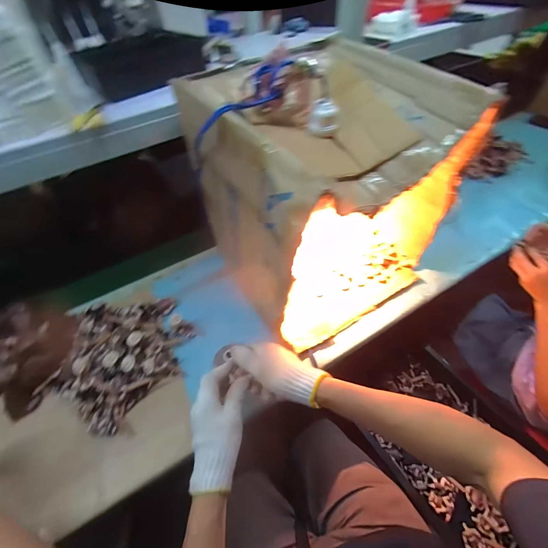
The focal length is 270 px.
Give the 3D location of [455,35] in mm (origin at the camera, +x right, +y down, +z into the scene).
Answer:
(468, -616, 688)

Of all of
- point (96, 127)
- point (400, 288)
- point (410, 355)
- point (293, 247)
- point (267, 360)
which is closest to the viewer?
point (293, 247)

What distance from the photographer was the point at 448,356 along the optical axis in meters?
0.787

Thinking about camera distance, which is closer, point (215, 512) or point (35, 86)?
point (215, 512)

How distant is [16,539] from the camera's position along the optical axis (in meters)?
0.357

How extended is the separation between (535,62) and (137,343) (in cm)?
164.9

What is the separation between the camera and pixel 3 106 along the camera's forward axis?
16.14 inches

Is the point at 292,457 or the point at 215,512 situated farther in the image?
the point at 292,457

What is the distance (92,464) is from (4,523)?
0.116 meters

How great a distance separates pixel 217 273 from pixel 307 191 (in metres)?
0.478

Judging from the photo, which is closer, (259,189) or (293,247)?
(293,247)

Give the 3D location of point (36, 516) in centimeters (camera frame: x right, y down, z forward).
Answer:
(-37.7, 38.5, 42.3)

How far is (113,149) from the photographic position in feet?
1.678

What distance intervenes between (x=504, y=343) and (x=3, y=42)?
116.5cm

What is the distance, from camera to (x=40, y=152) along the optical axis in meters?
0.437

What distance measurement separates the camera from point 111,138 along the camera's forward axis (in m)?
0.493

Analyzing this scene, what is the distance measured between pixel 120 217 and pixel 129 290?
12.64 inches

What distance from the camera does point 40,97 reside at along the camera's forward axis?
43.5cm

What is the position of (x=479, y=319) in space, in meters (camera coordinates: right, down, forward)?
(0.584, 0.128, 0.756)

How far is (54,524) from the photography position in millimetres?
420

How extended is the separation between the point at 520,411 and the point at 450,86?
2.531 feet

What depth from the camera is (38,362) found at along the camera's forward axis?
0.537m

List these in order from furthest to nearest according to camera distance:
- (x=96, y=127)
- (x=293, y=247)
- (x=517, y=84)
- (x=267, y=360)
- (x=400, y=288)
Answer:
(x=517, y=84) → (x=400, y=288) → (x=96, y=127) → (x=267, y=360) → (x=293, y=247)
